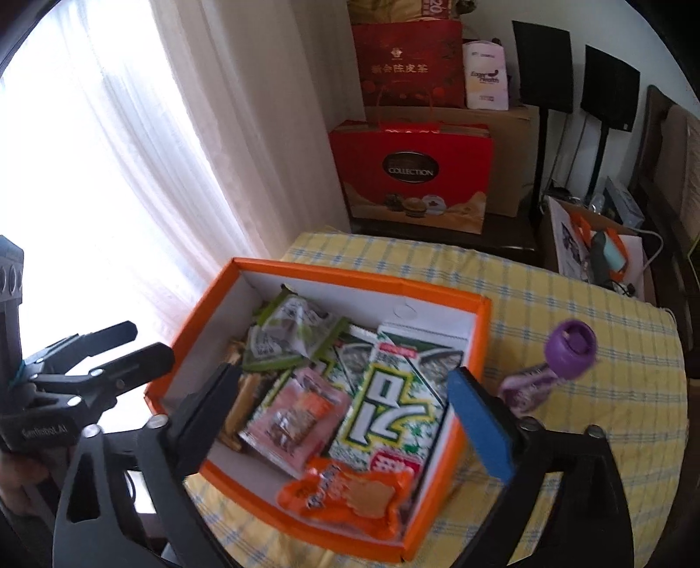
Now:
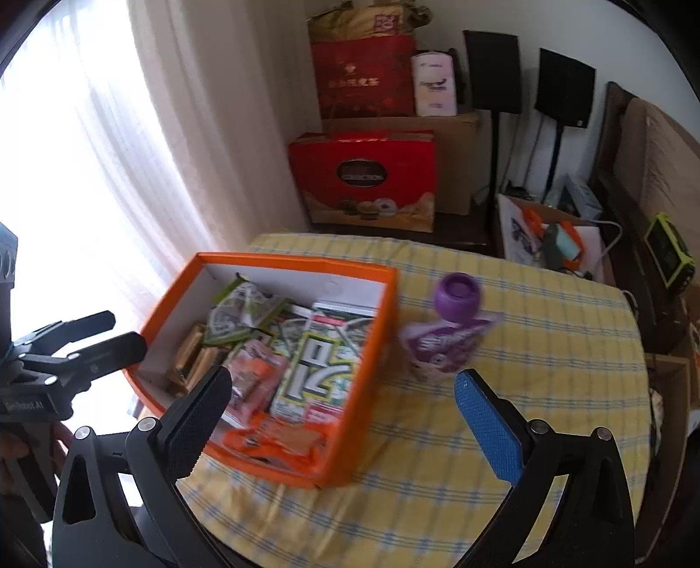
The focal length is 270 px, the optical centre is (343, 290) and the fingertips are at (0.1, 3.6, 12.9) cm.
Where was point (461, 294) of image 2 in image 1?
[579, 348]
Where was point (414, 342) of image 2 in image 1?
[513, 391]
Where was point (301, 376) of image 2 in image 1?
[367, 417]
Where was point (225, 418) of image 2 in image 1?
[272, 459]
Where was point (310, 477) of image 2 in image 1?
[392, 545]
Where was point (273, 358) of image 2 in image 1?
[331, 393]
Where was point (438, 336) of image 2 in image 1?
[537, 385]
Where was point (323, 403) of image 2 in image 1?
[393, 449]
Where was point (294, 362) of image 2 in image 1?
[358, 400]
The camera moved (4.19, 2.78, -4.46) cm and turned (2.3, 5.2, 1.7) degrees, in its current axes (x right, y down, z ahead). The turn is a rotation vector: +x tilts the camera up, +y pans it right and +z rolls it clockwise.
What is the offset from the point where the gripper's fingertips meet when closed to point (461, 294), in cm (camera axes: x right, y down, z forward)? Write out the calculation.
Match in image 1: (579, 348)
Lens distortion: too large to triangulate
Depth ≈ 14.7 cm
Right of the camera ≈ 6.9 cm
Down from the camera ≈ 0.2 cm
Offset = (right, down, depth) - fingertips = (6.9, 0.2, 14.7) - (0.1, 3.6, 12.9) = (6.8, -3.4, 1.8) cm
Would the fingertips close on that exact spot? no
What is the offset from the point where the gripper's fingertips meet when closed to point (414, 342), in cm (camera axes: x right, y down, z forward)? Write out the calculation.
Match in image 1: (513, 391)
Lens distortion: too large to triangulate
Depth ≈ 18.2 cm
Right of the camera ≈ 5.0 cm
Down from the camera ≈ 3.7 cm
Offset = (right, down, depth) - fingertips = (5.0, 3.7, 18.2) - (0.1, 3.6, 12.9) = (4.9, 0.1, 5.3) cm
Would the fingertips close on that exact spot? no
